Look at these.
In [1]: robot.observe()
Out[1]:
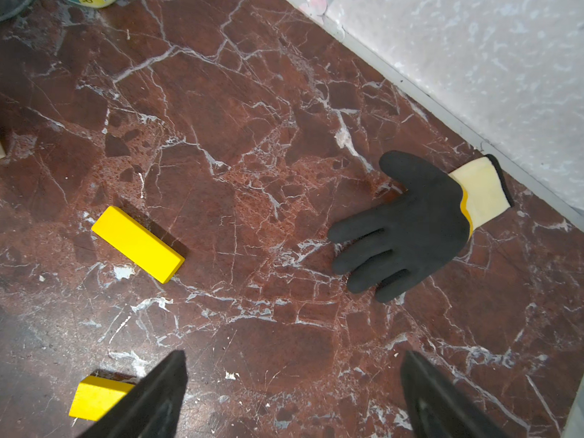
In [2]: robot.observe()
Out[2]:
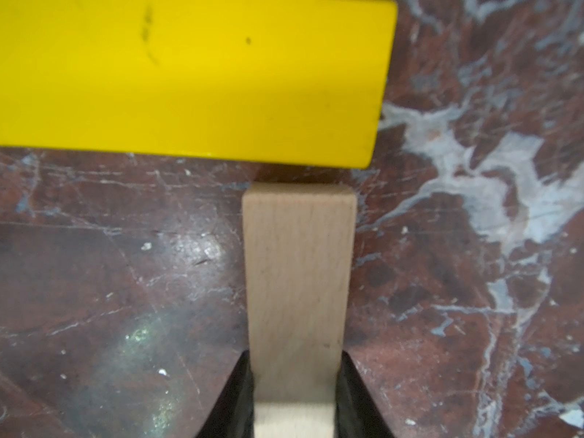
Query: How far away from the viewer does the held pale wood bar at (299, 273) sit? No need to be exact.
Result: 68 mm.
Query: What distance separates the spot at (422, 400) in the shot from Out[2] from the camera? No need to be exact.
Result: 113 mm.
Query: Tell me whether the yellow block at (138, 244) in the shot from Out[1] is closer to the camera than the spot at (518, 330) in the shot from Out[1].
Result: Yes.
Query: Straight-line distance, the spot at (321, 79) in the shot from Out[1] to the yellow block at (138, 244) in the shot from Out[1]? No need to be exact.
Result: 283 mm.
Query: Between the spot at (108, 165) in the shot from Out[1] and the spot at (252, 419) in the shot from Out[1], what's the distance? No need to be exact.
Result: 309 mm.
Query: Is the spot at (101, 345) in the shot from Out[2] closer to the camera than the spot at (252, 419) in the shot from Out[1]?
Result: Yes.
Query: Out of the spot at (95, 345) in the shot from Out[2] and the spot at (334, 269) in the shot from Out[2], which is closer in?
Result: The spot at (334, 269) in the shot from Out[2].
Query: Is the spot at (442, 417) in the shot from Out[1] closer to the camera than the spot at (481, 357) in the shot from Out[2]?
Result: Yes.
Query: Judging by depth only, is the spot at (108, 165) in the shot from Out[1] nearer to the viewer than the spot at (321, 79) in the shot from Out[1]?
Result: Yes.
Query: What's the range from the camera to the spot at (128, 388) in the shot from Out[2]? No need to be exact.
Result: 111 mm.
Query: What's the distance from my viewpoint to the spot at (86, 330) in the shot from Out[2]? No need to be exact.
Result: 98 mm.
